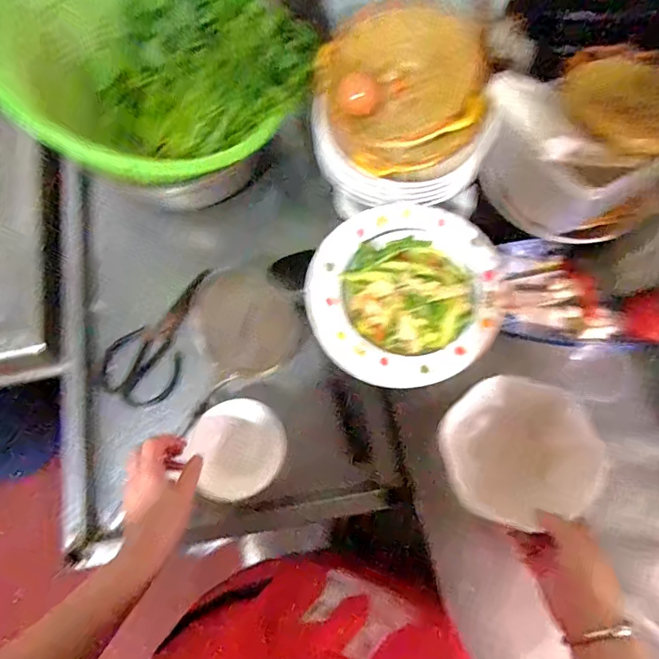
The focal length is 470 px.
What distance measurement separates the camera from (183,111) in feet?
2.09

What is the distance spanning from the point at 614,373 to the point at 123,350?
65.2 centimetres

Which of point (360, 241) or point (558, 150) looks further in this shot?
point (360, 241)

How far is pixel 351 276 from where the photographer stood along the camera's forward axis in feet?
1.83

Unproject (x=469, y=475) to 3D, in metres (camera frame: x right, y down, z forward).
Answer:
(0.158, 0.165, 0.532)

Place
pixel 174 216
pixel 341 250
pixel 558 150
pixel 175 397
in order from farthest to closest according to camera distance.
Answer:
pixel 174 216 > pixel 175 397 > pixel 341 250 > pixel 558 150

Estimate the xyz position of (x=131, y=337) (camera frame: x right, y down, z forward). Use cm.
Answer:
(-28.7, 1.2, 68.2)

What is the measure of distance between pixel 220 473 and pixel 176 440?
0.322ft

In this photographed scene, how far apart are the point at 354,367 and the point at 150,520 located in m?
0.25

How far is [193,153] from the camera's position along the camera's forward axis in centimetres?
64.4

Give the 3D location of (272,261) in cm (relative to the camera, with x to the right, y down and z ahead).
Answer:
(-8.5, -10.2, 70.4)

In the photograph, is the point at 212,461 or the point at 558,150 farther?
the point at 212,461

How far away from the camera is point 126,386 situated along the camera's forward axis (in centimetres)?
66.5

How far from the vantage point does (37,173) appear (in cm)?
77.1

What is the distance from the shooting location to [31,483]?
0.59m

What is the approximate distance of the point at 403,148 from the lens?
553 mm

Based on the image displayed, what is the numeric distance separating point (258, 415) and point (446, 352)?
10.47 inches

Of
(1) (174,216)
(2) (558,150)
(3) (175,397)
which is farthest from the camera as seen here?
(1) (174,216)

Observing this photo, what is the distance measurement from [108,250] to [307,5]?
1.769ft

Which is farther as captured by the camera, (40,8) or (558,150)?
(40,8)

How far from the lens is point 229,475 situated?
61.2 centimetres

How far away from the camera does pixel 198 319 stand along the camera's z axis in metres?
0.68

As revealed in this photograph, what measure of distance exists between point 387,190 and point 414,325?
0.19 m
